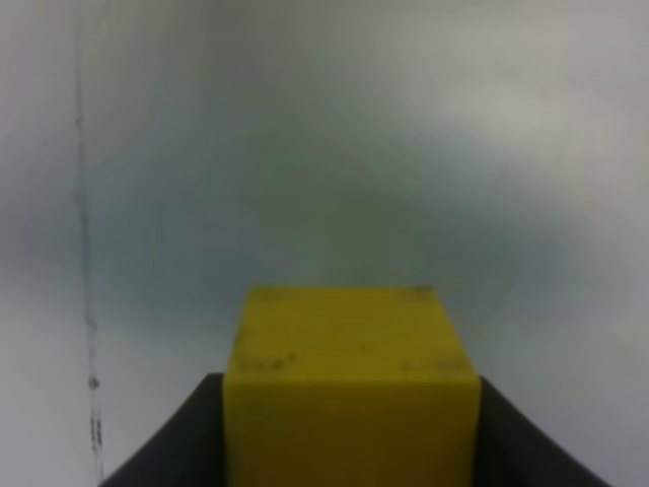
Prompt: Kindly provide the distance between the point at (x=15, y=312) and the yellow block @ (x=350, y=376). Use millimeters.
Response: 119 millimeters

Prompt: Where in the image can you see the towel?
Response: towel not found

